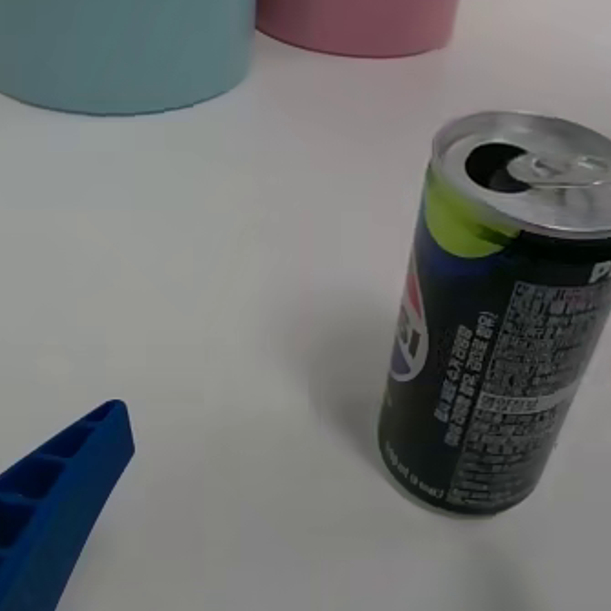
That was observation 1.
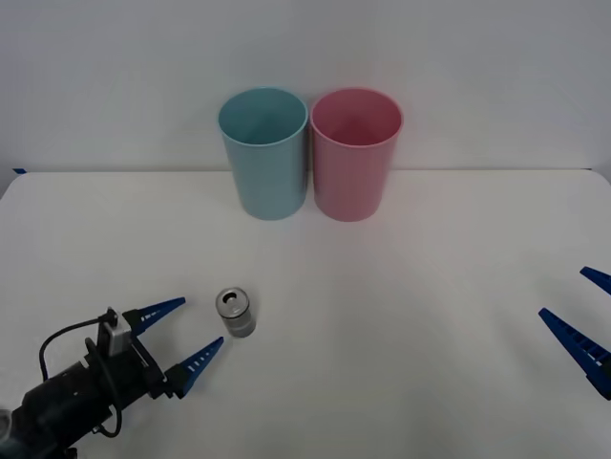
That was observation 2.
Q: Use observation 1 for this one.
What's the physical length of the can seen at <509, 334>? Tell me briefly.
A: Physically, the can seen at <509, 334> is about 11.2 cm in length.
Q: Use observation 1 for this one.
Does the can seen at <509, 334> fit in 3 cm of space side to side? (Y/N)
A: N
